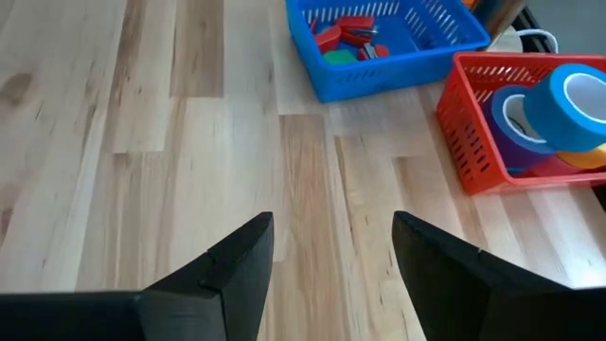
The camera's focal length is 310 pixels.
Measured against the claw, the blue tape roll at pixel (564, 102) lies right.
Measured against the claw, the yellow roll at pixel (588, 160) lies right.
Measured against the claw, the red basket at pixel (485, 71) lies right.
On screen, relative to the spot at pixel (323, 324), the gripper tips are higher.
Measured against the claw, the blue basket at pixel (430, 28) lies right.
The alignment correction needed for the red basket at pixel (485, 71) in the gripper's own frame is 13.8 cm right and 4.4 cm up.
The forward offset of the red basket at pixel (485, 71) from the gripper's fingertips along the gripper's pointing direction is 17.5 cm.
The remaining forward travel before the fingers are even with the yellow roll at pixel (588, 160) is 12.6 cm.
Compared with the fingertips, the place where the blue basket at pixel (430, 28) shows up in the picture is higher.
